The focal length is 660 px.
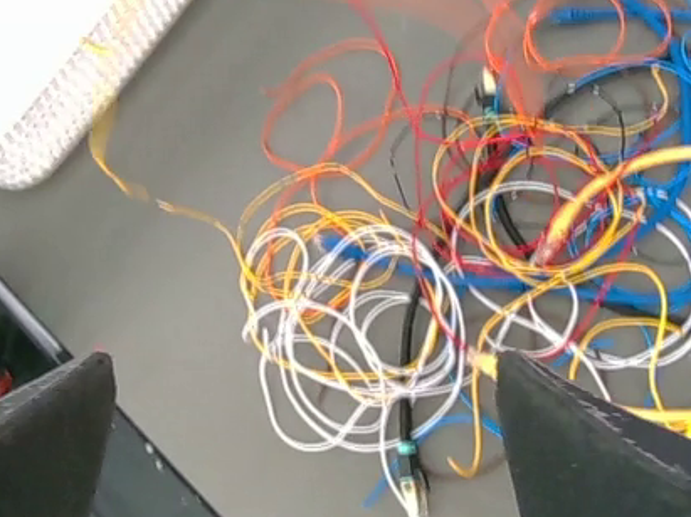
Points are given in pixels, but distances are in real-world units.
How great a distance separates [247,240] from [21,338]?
209 millimetres

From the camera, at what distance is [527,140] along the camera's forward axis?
0.459 meters

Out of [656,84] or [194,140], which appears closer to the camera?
[656,84]

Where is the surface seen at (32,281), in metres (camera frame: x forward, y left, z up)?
(0.565, 0.275, -0.020)

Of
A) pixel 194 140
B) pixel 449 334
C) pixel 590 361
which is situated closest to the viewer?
pixel 590 361

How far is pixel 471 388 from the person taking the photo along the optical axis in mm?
407

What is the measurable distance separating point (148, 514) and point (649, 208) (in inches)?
15.14

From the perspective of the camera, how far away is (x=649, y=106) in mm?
444

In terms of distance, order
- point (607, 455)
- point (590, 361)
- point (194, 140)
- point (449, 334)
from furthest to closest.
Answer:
point (194, 140), point (449, 334), point (590, 361), point (607, 455)

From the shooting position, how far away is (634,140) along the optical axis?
1.436ft

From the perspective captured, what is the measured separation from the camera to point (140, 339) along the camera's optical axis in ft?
1.656

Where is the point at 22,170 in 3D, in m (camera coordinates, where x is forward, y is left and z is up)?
(0.577, 0.289, 0.079)

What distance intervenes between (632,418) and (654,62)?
1.353ft

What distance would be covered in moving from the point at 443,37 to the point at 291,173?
0.159m

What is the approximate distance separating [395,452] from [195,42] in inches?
16.42

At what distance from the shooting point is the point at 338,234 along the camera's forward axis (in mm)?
482

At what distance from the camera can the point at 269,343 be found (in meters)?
0.468

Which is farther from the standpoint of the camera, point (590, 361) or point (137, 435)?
point (137, 435)

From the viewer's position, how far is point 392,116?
0.509 m

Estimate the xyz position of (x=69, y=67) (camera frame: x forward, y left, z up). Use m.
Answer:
(0.552, 0.234, 0.162)

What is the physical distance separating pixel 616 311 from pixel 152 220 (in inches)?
14.25

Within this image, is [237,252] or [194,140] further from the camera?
[194,140]

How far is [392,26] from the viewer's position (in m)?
0.544
